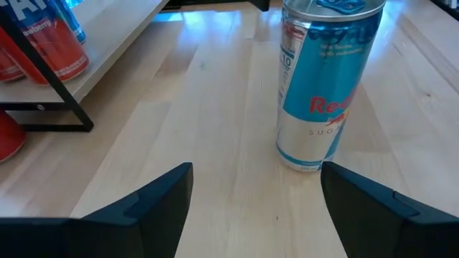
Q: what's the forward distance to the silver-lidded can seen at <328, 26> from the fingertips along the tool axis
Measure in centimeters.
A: 3 centimeters.
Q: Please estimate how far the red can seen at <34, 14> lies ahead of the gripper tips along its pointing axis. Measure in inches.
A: 5 inches.
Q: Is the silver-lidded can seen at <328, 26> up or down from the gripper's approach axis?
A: Up.
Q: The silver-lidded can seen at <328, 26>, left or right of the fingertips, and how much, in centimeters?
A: 4 centimeters right.
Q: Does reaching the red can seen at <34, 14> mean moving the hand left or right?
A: Left.
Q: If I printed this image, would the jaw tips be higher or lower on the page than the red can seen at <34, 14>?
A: Lower.
